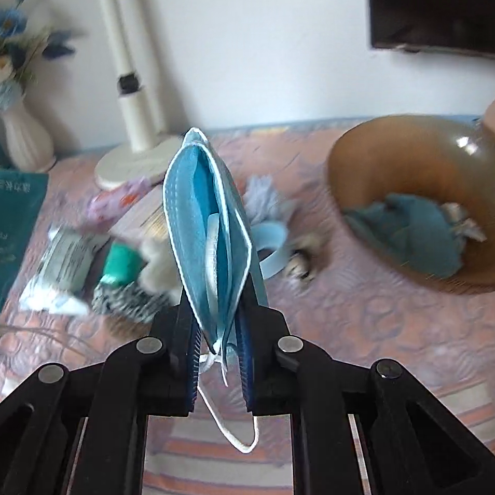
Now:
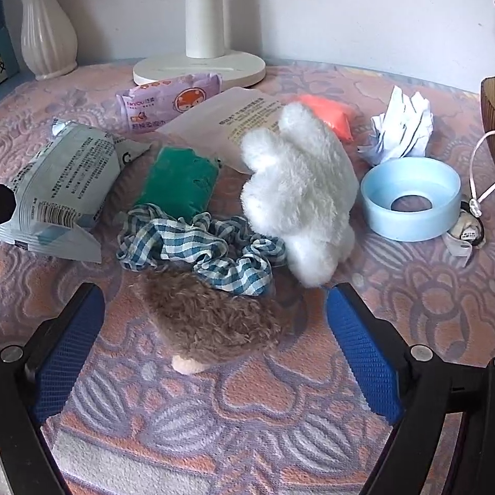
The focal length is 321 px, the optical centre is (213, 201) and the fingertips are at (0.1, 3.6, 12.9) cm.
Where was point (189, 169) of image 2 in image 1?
[125, 259]
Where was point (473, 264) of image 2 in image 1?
[312, 288]
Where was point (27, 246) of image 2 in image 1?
[48, 310]
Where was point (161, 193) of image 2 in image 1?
[112, 275]
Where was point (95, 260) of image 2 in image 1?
[85, 313]
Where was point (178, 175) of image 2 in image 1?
[119, 263]
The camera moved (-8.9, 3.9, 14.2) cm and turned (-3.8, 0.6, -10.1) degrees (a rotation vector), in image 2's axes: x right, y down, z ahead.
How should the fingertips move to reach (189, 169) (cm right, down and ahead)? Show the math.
In image 1: (125, 259)
Lens distortion: too large to triangulate
Depth by eye ≈ 18.5 cm
Right of the camera = (x - centre x) × depth / focal length = (189 - 213) × 18.5 / 321 = -1.4 cm
Down from the camera = (y - centre y) × depth / focal length = (169 - 201) × 18.5 / 321 = -1.8 cm
Offset = (right, down, depth) - fingertips = (-1.4, -1.8, 18.5) - (0.1, 3.6, 12.9) = (-1.5, -5.4, 5.6) cm
Between the fingers? no
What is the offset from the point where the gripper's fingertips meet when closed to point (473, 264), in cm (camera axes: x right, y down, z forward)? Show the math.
In image 1: (312, 288)
Lens distortion: too large to triangulate
Depth by eye ≈ 15.1 cm
Right of the camera ≈ 16.6 cm
Down from the camera ≈ 4.1 cm
Offset = (right, down, depth) - fingertips = (16.6, 4.1, 15.1) - (0.1, 3.6, 12.9) = (16.5, 0.5, 2.2) cm
Between the fingers? no
